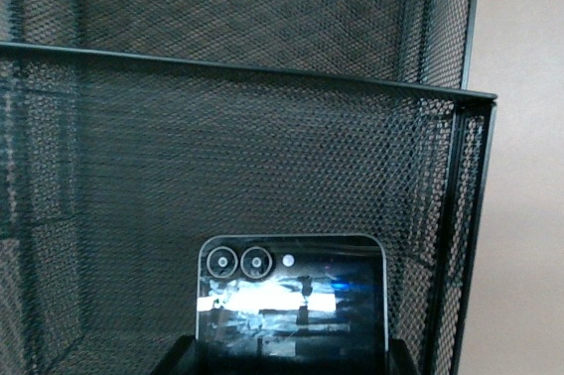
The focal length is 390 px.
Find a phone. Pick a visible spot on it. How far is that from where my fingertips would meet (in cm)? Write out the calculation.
Where the fingertips would meet: pixel (294, 353), depth ≈ 16.4 cm
Phone: pixel (292, 331), depth ≈ 14.6 cm
Forward = object depth - fingertip depth = 14.6 - 16.4 = -1.8 cm
Right of the fingertips ≈ 0.0 cm
Down from the fingertips ≈ -1.5 cm
Total distance = sqrt(forward^2 + right^2 + down^2) = sqrt((-1.8)^2 + 0.0^2 + (-1.5)^2) = 2.3 cm
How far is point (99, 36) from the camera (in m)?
0.276
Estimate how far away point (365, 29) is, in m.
0.294
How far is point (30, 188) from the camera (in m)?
0.235
